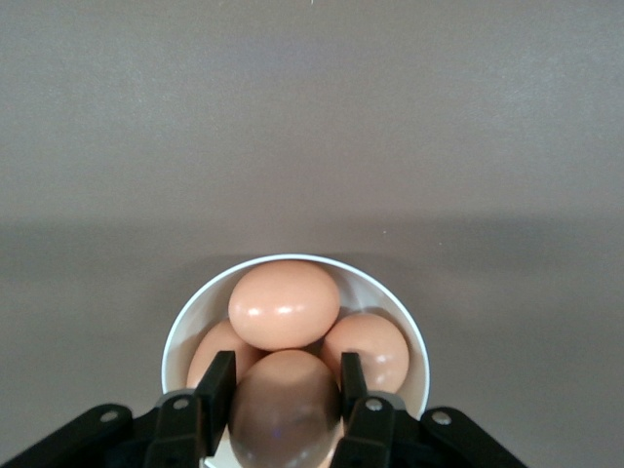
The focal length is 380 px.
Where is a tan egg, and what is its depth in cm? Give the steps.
Pixel: (369, 335)
Edge pixels: (326, 337), (408, 364)
Apparent span = √((408 − 326)² + (364 − 337)²) = 86 px
True span ≈ 3.8 cm
Distance from the camera = focal length × true span ÷ apparent span = 380 × 3.8 ÷ 86 = 16.8 cm
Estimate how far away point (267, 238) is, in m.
0.201
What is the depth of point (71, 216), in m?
0.199
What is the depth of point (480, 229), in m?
0.199
